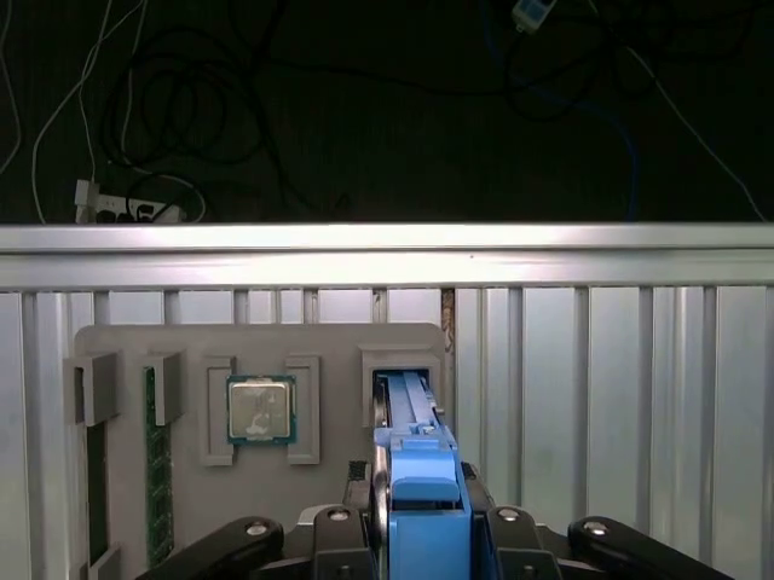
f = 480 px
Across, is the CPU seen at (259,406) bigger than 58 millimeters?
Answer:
No
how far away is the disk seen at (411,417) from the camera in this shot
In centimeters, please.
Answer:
About 16.9 centimeters.
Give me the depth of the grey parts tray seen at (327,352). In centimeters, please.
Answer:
Approximately 26.6 centimeters.
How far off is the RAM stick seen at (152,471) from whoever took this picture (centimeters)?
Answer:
About 24.4 centimeters.
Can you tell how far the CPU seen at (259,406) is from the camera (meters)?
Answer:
It's roughly 0.254 meters from the lens.
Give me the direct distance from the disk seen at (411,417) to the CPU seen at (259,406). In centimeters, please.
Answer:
roughly 11.5 centimeters
